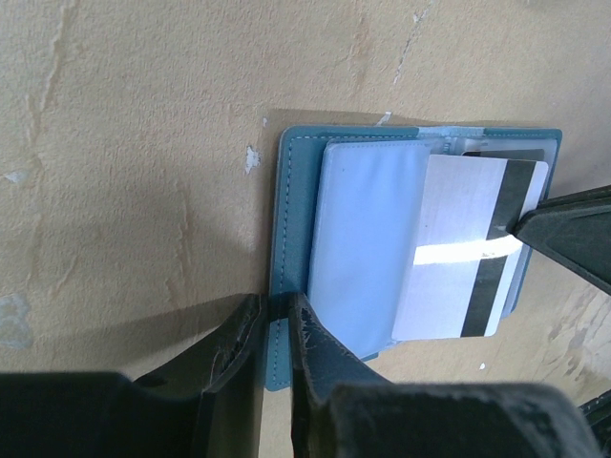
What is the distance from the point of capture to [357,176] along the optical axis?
0.146m

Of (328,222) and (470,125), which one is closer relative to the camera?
(328,222)

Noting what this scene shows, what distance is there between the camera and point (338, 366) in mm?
81

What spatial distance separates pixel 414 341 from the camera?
213 mm

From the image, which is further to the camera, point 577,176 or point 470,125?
point 577,176

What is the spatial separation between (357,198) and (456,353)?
0.140 metres

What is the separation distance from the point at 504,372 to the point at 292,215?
220 mm

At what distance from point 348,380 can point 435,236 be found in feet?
0.371

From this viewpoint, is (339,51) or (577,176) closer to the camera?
(339,51)

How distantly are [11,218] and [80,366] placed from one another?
0.168ft

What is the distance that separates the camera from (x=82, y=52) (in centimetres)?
10.0

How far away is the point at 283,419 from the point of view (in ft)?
0.591

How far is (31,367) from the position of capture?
0.388 ft

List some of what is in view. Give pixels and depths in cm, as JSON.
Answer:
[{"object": "table", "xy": [78, 143], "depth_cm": 10.6}]

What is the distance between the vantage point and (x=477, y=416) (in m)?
0.031

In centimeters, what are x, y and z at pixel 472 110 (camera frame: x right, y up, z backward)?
(7.2, 5.1, -17.7)

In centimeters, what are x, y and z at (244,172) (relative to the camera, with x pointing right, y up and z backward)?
(-2.0, 1.8, -13.3)

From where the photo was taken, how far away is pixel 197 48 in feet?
0.372
